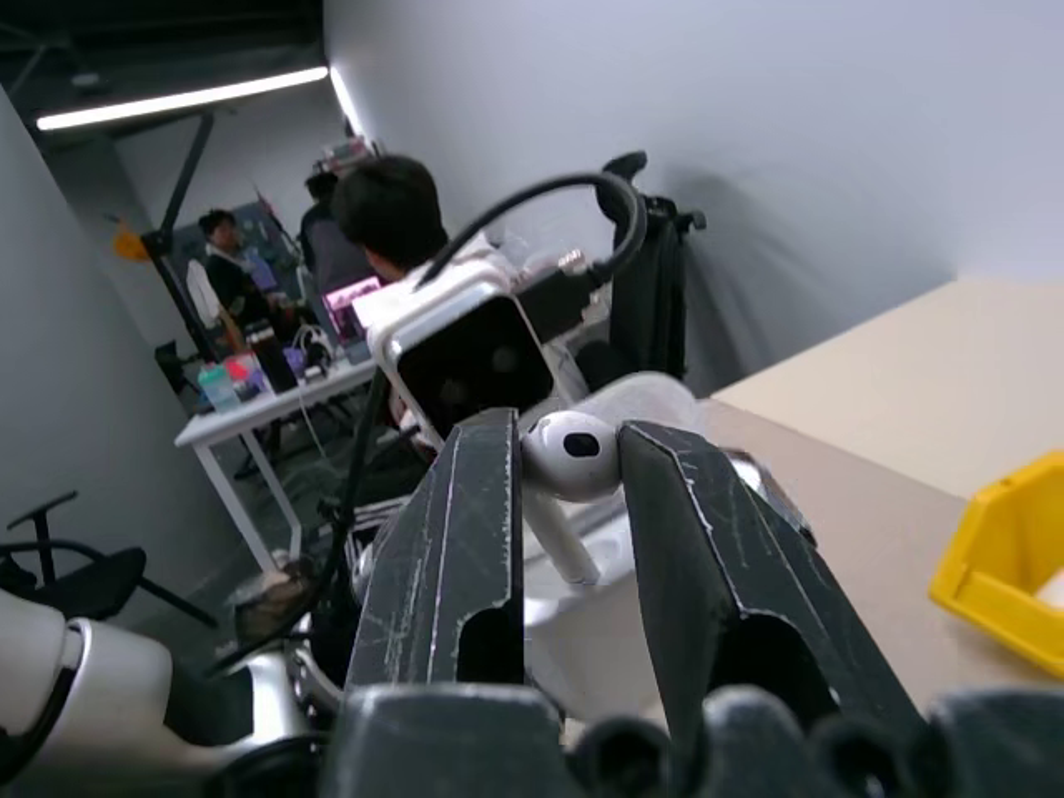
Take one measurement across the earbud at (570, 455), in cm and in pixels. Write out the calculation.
Actual size ≈ 1.4 cm
Edges: (570, 411), (570, 501)
Apparent size = 501 − 411 = 90 px
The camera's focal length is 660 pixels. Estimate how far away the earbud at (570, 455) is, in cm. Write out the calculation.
Depth = focal length × actual size ÷ apparent size = 660 × 1.4 ÷ 90 = 10.3 cm
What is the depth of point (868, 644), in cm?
6.0
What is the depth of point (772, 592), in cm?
6.2
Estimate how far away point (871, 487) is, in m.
0.494
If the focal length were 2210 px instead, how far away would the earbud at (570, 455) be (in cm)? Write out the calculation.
Depth = focal length × actual size ÷ apparent size = 2210 × 1.4 ÷ 90 = 34.4 cm
